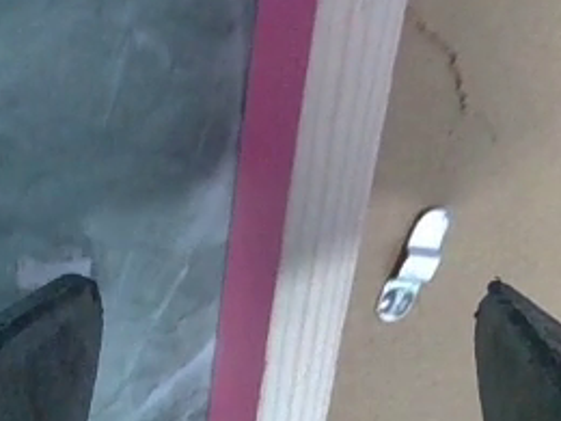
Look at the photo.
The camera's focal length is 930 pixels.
measured depth of the surface at x=190, y=193 (centimetres): 16
closest to lens, the surface at x=434, y=307 or the surface at x=89, y=296: surface at x=89, y=296
closest between the surface at x=376, y=296 and the surface at x=48, y=33: surface at x=48, y=33
estimated 3D distance, the surface at x=376, y=296 to the surface at x=434, y=52 (centimetres): 5
measured depth of the surface at x=434, y=52 (centimetres): 15
measured distance the surface at x=190, y=193 to the surface at x=48, y=33 (centimetres): 4
the surface at x=9, y=11 camera depth (centimetres): 13
